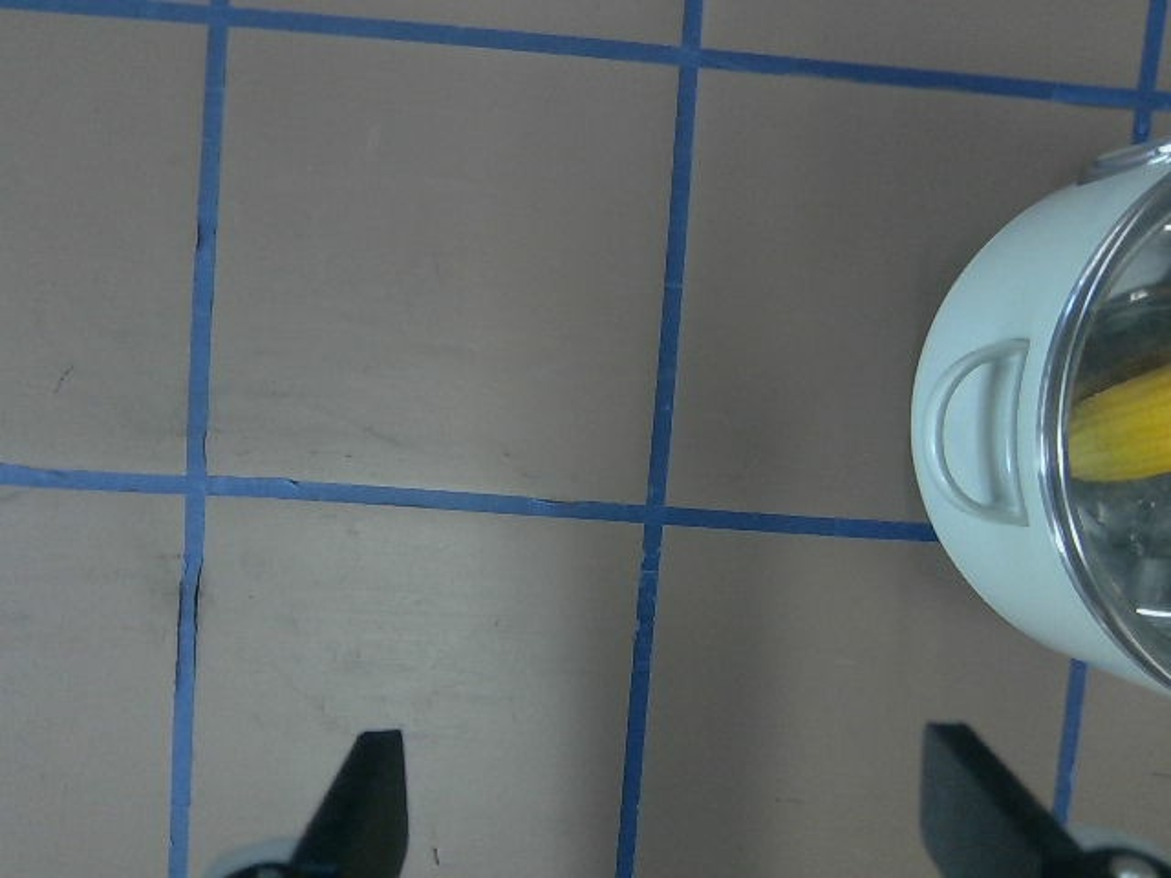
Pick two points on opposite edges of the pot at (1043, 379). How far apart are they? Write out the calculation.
True span ≈ 19.6 cm
Opposite edges: (1041, 202), (1041, 641)
Apparent span = 641 - 202 = 439 px
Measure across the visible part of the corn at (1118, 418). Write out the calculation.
True span ≈ 4.4 cm
Opposite edges: (1118, 385), (1118, 480)
Apparent span = 480 - 385 = 95 px
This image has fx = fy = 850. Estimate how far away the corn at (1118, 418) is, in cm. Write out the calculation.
Distance from the camera = focal length · true span / apparent span = 850 · 4.4 / 95 = 39.4 cm
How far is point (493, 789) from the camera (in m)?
0.452
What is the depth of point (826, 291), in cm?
44.2
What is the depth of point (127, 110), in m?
0.422
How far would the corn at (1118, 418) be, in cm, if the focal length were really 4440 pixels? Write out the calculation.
Distance from the camera = focal length · true span / apparent span = 4440 · 4.4 / 95 = 205.6 cm
